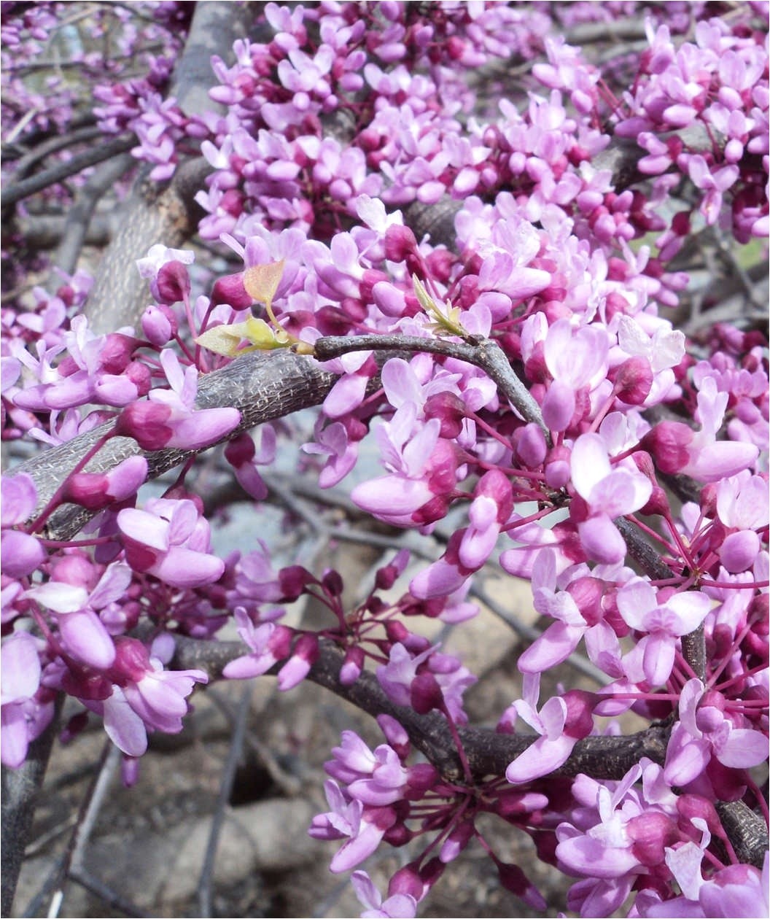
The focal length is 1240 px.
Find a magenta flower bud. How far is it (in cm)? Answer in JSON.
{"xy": [106, 484], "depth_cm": 11.7}
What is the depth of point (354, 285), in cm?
14.2
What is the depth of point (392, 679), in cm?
16.1
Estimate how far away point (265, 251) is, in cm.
14.0
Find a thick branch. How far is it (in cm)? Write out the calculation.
Location: (215, 389)
Endpoints: (39, 491), (317, 365)
Apparent size = sqrt((317 - 39)**2 + (491 - 365)**2) = 305 px
Physical size ~ 3.3 cm
Depth = focal length * physical size / apparent size = 1240 * 3.3 / 305 = 13.4 cm
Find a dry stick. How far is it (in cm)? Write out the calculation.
Location: (448, 349)
Endpoints: (319, 338), (539, 406)
Apparent size = sqrt((539 - 319)**2 + (406 - 338)**2) = 230 px
Physical size ~ 2.2 cm
Depth = focal length * physical size / apparent size = 1240 * 2.2 / 230 = 11.9 cm
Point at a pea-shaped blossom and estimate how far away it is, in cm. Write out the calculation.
Location: (604, 497)
Endpoints: (597, 434), (612, 564)
Apparent size = sqrt((612 - 597)**2 + (564 - 434)**2) = 131 px
Physical size ~ 1.1 cm
Depth = focal length * physical size / apparent size = 1240 * 1.1 / 131 = 10.4 cm
